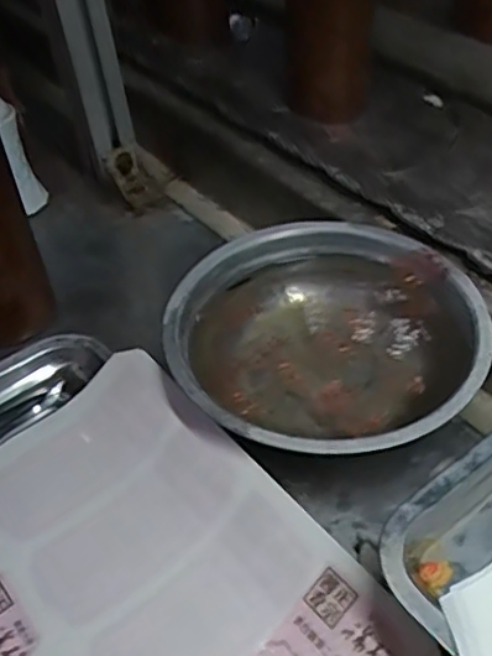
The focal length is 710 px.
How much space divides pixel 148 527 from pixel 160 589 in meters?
0.038

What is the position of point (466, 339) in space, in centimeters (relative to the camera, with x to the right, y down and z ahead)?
(14.4, 0.8, 45.6)

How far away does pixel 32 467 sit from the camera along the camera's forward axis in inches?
17.70

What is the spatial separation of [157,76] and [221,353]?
1.812ft

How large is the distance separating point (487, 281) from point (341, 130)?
9.95 inches

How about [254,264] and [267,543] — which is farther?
[254,264]

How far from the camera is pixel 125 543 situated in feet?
1.321

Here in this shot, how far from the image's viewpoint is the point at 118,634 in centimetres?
36.5

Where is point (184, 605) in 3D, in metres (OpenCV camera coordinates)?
(-0.032, 0.148, 0.373)

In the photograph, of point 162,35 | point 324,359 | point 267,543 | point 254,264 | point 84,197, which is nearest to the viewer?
point 267,543

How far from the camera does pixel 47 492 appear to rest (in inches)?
16.92

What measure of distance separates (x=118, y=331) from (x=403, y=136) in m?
0.334

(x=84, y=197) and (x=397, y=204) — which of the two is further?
(x=84, y=197)

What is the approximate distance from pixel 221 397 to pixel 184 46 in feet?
1.776

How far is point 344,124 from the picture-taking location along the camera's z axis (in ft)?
2.334

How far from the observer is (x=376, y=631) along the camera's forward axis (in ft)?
1.103

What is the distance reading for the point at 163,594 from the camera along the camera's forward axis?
378 millimetres

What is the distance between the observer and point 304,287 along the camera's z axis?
21.06 inches

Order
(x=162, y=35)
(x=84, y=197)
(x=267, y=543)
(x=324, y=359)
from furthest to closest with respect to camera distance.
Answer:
(x=162, y=35) → (x=84, y=197) → (x=324, y=359) → (x=267, y=543)

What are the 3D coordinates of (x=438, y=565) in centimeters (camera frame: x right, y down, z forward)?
(9.2, 11.4, 33.3)

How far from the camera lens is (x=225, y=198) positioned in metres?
0.731

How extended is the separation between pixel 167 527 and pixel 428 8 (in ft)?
2.412

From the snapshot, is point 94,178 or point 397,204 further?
point 94,178
